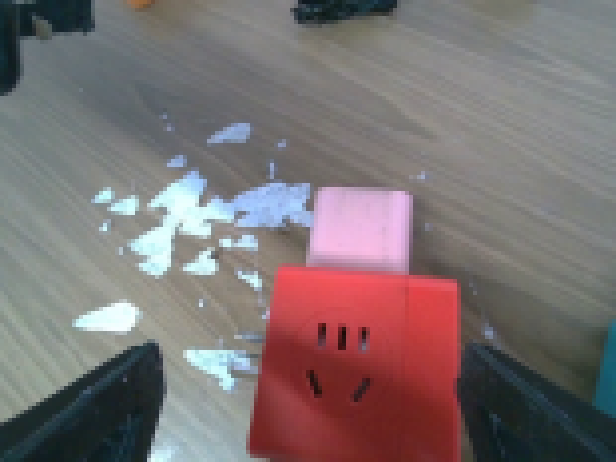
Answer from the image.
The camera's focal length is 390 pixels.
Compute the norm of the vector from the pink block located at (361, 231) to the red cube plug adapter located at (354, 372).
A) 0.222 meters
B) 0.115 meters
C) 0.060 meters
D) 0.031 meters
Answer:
C)
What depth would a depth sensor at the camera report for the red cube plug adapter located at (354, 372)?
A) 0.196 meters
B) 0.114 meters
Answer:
B)
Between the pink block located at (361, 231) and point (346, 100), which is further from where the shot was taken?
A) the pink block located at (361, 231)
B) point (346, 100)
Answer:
B)
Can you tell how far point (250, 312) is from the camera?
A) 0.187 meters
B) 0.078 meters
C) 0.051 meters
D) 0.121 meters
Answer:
A)
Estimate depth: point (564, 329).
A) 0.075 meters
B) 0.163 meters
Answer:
B)
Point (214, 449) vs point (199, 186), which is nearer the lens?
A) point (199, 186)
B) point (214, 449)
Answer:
B)
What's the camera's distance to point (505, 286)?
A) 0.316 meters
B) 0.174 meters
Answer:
B)
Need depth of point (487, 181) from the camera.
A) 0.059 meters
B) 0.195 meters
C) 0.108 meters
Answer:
B)
